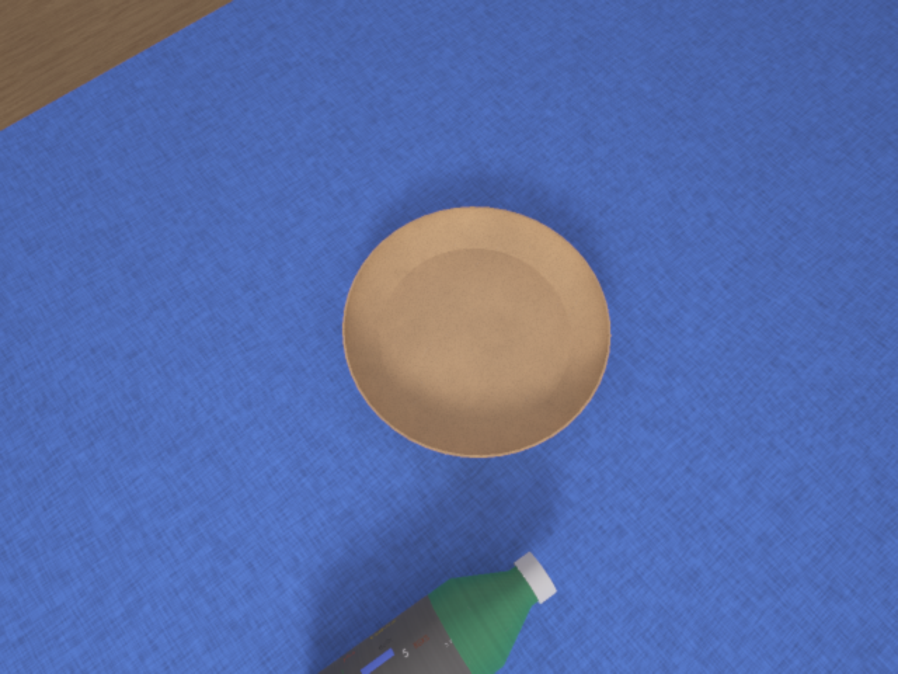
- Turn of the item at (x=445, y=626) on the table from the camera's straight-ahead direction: 57 deg
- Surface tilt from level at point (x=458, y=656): 12 deg
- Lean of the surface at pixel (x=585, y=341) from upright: 58 deg
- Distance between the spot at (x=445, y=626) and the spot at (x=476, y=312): 23.8 centimetres
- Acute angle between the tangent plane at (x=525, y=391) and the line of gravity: 90 deg
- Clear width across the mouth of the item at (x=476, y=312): 20.7 centimetres
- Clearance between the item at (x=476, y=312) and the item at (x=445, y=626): 6.7 centimetres
